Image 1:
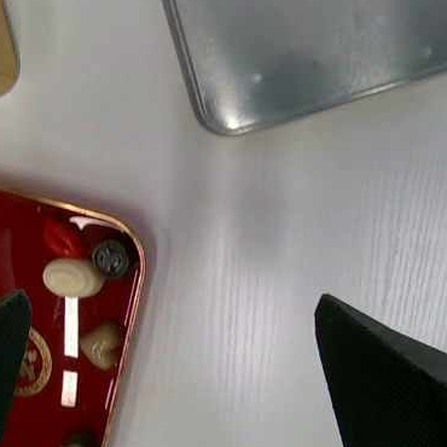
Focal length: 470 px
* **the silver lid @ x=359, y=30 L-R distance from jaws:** 0.097 m to the right
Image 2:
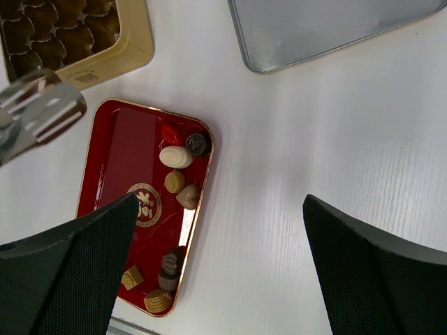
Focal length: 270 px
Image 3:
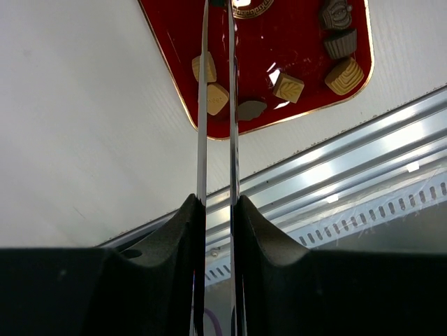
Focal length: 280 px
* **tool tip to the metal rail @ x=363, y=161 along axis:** 0.110 m
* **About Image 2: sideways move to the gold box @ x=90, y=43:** 0.149 m to the left
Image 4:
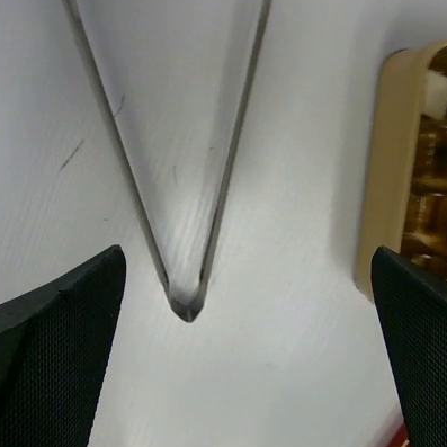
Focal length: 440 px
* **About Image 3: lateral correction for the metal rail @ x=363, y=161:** 0.153 m to the right
